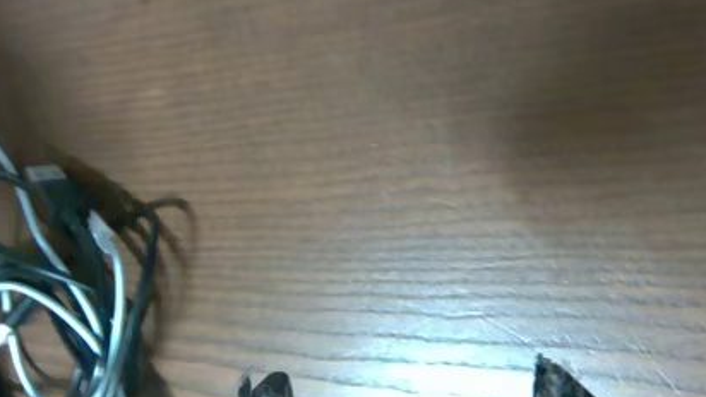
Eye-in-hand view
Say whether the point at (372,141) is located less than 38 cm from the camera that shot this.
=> yes
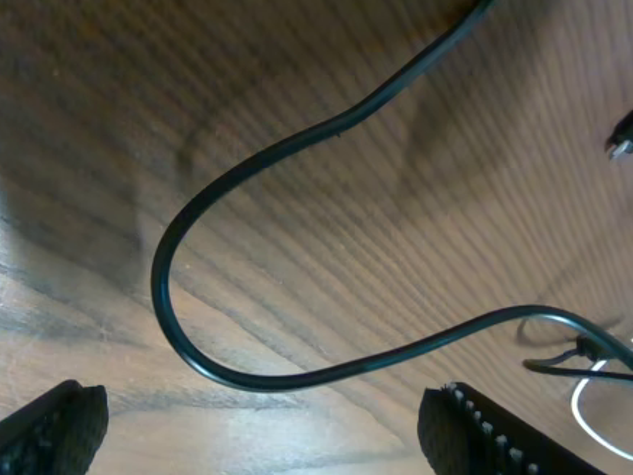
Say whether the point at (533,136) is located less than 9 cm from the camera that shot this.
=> no
